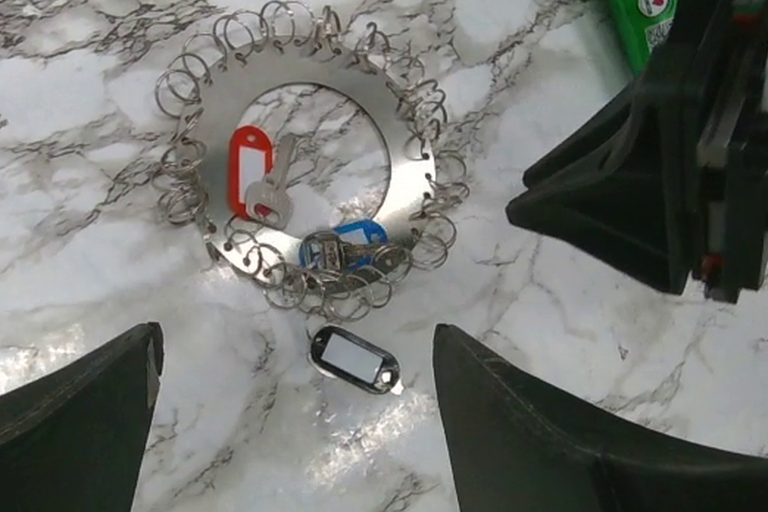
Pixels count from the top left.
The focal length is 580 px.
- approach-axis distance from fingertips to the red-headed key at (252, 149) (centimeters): 14.9
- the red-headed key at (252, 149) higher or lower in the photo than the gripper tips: higher
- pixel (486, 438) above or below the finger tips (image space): below
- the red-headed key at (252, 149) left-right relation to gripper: left
